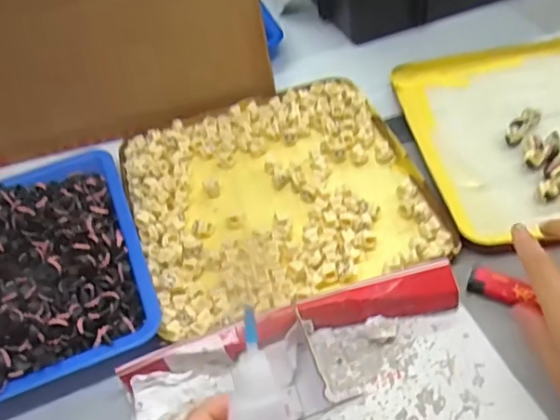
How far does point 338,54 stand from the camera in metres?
0.645

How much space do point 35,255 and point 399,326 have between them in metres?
0.282

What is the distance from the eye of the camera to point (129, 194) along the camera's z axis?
47.6cm

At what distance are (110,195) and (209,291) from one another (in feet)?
0.423

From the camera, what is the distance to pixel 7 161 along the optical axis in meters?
0.546

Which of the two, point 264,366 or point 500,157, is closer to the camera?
point 264,366

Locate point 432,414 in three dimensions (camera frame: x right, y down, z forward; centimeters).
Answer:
(9.5, 12.8, 34.6)

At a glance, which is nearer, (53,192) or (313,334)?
(313,334)

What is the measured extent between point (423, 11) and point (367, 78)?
0.306ft

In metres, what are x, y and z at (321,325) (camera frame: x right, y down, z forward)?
(0.029, 0.081, 0.385)

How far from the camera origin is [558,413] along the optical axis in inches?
13.16

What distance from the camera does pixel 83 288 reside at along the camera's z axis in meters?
0.409

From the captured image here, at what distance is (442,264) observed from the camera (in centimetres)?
39.4

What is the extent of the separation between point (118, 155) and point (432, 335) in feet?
1.055

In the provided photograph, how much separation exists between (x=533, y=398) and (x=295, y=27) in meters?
0.489

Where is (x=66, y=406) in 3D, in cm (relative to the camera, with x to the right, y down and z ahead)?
(-14.5, 13.3, 37.4)

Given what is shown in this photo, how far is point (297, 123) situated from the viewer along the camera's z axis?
53.2 centimetres

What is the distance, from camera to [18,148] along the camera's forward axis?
54.8cm

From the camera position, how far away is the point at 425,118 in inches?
20.54

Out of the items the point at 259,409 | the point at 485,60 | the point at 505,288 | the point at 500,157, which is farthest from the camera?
the point at 485,60

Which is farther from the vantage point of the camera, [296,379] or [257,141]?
[257,141]

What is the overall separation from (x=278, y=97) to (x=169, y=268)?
8.48 inches

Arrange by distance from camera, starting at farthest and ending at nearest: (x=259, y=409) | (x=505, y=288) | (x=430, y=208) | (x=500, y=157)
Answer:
(x=500, y=157)
(x=430, y=208)
(x=505, y=288)
(x=259, y=409)
